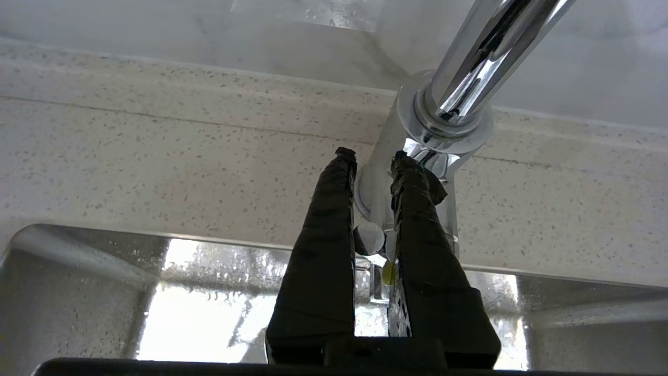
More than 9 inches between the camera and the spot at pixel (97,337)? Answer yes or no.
Yes.

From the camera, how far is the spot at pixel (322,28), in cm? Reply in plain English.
The spot at pixel (322,28) appears at a camera distance of 18 centimeters.

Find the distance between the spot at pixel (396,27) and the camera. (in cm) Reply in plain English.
The distance from the camera to the spot at pixel (396,27) is 18 centimeters.

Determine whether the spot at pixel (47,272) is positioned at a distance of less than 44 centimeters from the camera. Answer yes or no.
Yes.

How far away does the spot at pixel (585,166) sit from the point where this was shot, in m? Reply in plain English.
The spot at pixel (585,166) has a depth from the camera of 0.25 meters.

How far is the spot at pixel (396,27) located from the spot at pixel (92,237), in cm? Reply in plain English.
The segment joining the spot at pixel (396,27) and the spot at pixel (92,237) has a length of 24 centimeters.

